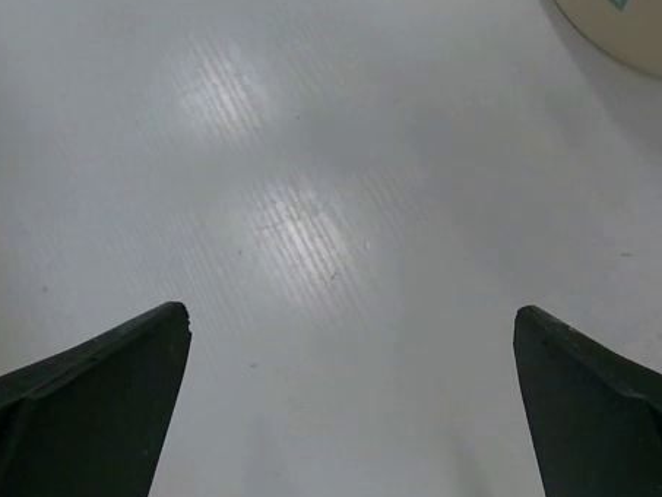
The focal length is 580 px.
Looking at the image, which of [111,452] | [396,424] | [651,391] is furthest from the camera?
[396,424]

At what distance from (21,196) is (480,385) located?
262 millimetres

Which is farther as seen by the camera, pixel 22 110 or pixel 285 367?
pixel 22 110

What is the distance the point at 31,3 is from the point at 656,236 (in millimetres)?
384

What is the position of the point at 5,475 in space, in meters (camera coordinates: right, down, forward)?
(-0.044, 0.031, 0.081)

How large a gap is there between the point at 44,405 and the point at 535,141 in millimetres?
294

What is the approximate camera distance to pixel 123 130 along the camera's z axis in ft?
1.066

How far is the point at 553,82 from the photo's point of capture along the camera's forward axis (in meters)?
0.329

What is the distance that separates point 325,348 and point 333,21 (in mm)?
191

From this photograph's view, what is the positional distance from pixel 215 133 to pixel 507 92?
169mm

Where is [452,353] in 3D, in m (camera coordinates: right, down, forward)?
(0.063, 0.054, 0.295)

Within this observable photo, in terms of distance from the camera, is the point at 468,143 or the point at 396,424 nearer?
the point at 396,424

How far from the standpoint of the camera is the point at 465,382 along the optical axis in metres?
0.291

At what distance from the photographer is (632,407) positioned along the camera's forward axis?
80mm

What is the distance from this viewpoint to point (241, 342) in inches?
11.71

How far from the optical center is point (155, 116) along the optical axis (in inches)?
12.87

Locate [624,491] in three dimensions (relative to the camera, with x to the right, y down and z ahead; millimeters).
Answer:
(44, 36, 82)

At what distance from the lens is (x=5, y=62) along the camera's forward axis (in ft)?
1.100

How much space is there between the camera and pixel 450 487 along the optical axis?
0.279m

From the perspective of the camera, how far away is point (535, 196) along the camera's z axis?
313mm

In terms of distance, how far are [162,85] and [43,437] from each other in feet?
0.903

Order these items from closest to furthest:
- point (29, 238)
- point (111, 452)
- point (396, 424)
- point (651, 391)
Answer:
point (651, 391), point (111, 452), point (396, 424), point (29, 238)

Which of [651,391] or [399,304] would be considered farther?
[399,304]
